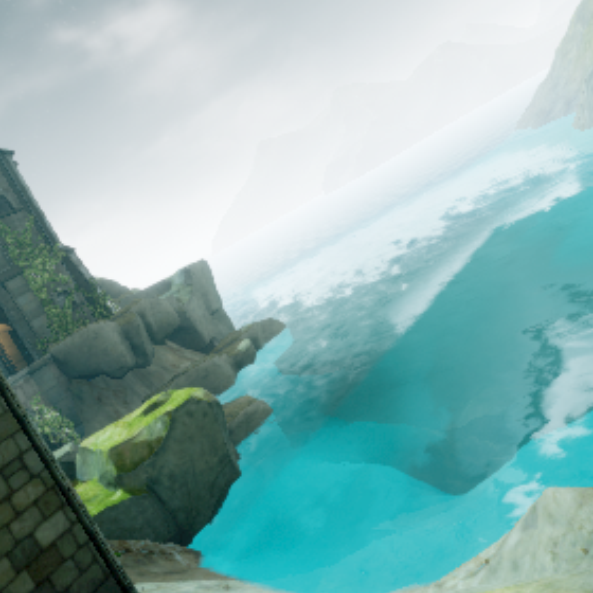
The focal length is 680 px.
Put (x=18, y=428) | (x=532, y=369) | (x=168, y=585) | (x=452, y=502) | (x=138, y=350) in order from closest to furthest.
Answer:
1. (x=18, y=428)
2. (x=168, y=585)
3. (x=452, y=502)
4. (x=138, y=350)
5. (x=532, y=369)

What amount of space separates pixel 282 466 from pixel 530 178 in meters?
46.9

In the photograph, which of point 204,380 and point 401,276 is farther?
point 401,276

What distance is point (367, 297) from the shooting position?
71384 mm

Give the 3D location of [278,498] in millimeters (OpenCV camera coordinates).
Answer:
(-523, 5360, 18286)

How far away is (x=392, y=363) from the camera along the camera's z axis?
3920 centimetres

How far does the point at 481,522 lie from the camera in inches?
443

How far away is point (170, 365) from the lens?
31.5 metres

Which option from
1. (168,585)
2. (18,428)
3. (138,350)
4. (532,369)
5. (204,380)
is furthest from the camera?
(532,369)

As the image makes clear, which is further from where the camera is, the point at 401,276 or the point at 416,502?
the point at 401,276

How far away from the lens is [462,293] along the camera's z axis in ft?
150

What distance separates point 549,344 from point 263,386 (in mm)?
15107

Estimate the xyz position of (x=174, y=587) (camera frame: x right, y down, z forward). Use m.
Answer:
(-2.24, 5.28, 12.45)

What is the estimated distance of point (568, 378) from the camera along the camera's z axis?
3223 cm

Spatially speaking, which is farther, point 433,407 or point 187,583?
point 433,407

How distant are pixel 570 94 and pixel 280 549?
2271 inches

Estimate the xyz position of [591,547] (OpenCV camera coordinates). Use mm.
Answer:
(3384, 2880, 8147)

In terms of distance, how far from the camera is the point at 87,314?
3200cm

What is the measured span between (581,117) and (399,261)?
1156 inches

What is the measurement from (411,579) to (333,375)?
1063 inches

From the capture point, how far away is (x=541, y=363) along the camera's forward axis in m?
35.5

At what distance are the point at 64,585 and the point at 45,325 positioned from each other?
22.4 metres

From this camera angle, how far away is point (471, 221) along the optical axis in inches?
2544
